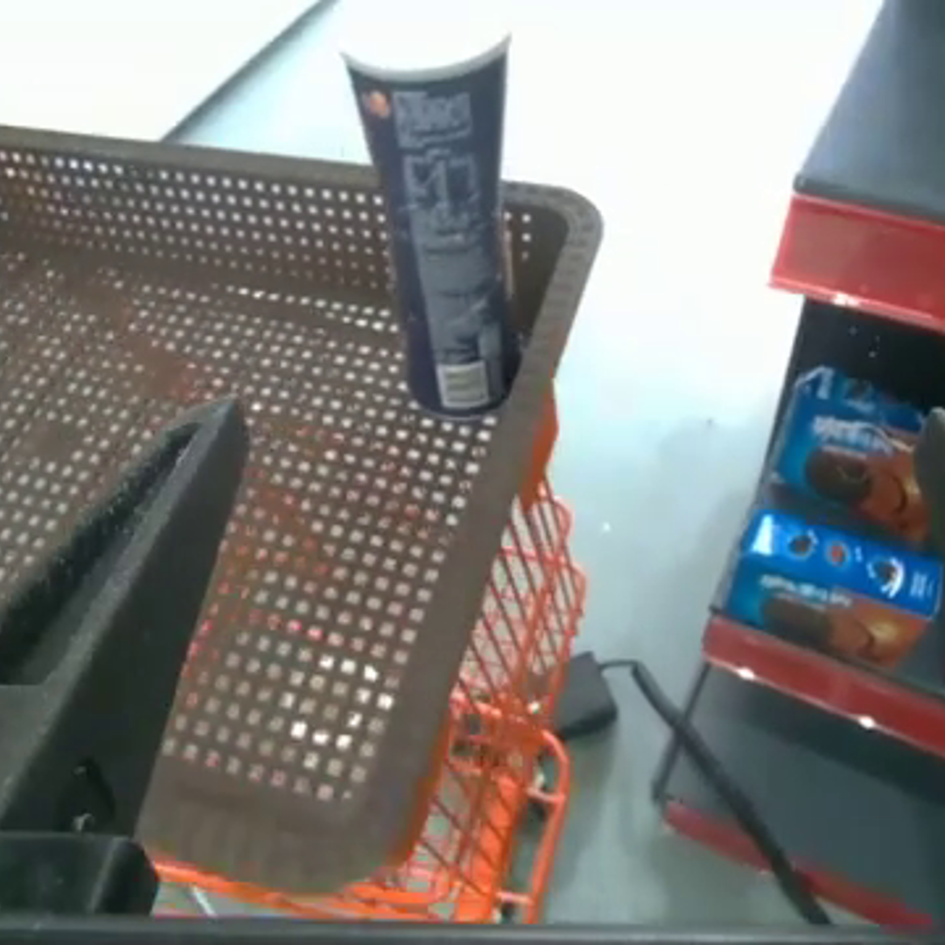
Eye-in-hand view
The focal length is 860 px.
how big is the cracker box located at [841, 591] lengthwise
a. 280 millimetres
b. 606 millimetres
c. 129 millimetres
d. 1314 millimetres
c
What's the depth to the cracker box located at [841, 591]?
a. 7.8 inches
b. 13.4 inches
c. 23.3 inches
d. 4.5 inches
c
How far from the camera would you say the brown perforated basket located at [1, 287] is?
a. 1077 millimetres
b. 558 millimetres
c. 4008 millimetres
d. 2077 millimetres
b
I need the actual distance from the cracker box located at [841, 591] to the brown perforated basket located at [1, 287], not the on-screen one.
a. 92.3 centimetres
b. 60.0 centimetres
b
